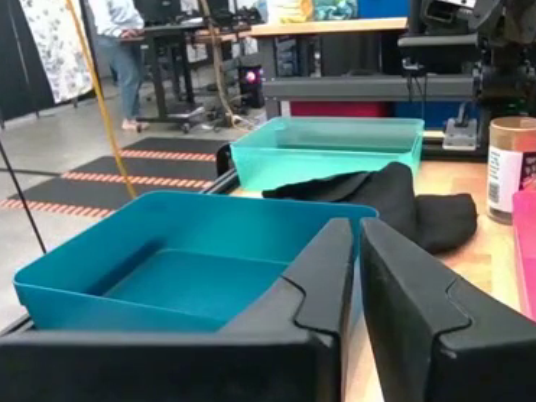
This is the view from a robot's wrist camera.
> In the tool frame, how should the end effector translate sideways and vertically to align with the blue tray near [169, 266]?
15.7 cm left and 21.1 cm down.
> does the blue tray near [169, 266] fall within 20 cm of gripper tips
No.
